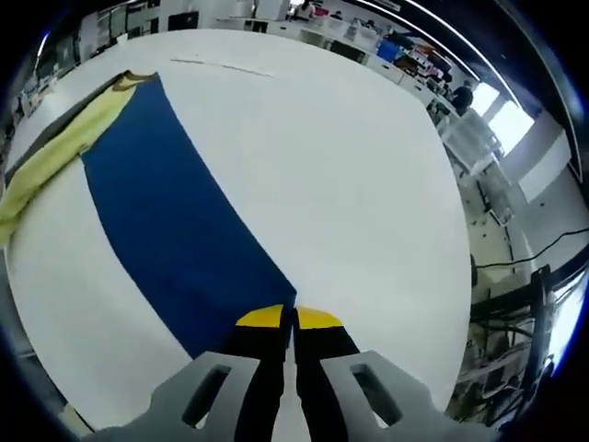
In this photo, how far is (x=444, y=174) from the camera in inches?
11.34

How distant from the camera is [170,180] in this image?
146 millimetres

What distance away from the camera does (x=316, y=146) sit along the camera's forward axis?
0.690 ft

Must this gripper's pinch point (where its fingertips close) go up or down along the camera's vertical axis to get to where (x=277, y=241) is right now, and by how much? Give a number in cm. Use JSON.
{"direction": "up", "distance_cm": 4.1}

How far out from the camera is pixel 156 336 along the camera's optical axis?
91mm

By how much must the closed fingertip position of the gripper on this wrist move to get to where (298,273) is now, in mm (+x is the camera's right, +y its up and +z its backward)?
(-6, 18, -10)

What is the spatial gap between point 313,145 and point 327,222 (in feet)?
0.323

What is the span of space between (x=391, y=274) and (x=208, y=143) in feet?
0.721

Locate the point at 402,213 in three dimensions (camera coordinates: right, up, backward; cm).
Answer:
(12.7, 1.0, -19.7)

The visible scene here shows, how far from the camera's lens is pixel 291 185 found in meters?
0.174

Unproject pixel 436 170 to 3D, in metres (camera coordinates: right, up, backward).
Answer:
(0.274, 0.097, -0.282)

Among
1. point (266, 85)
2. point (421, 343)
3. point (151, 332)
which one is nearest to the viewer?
point (151, 332)

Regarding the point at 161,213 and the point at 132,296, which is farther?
the point at 161,213

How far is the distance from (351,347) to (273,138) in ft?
0.661

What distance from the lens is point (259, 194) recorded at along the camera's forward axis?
0.162 metres

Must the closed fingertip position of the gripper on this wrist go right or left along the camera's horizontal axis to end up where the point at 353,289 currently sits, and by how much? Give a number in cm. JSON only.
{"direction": "right", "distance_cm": 3.8}

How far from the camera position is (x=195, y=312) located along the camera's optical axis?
0.108m

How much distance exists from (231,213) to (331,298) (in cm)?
10.0

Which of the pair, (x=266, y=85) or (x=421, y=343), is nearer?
(x=421, y=343)

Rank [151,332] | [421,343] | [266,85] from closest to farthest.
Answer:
[151,332]
[421,343]
[266,85]

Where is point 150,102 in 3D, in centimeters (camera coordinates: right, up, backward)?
(-20.6, 17.5, -18.8)

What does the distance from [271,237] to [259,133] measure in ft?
0.410

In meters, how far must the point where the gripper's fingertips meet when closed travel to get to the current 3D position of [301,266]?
0.027

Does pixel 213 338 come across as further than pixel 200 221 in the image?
No

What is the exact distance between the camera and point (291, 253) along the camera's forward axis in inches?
5.67

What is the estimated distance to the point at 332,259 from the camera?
0.150 m

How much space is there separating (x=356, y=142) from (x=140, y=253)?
0.891 ft
